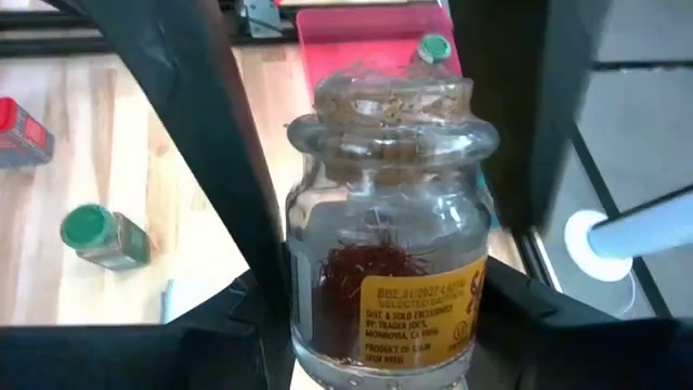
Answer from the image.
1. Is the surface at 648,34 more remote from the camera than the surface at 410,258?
Yes
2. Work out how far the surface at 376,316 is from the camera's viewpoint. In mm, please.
The camera sees the surface at 376,316 at a depth of 60 mm.
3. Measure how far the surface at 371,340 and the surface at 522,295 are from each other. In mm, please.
Measured in 3D, the distance from the surface at 371,340 to the surface at 522,295 is 31 mm.
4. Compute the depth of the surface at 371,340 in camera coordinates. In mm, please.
The surface at 371,340 has a depth from the camera of 62 mm.
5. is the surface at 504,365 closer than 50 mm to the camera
No
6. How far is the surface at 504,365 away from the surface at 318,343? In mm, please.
The surface at 504,365 and the surface at 318,343 sit about 37 mm from each other.
